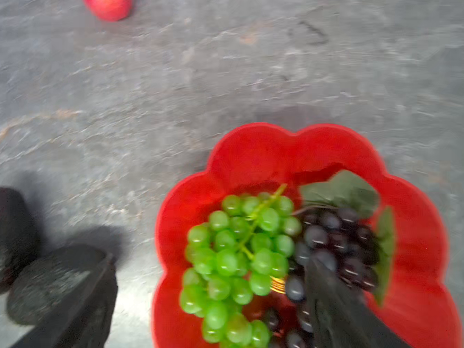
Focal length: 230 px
- What sign is the leaf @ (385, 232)'s horizontal offset from centre if rightward counts as positive, positive or negative?
- Positive.
- Would the leaf be cut away before the middle if you cropped the photo bit by bit from its left side?
- No.
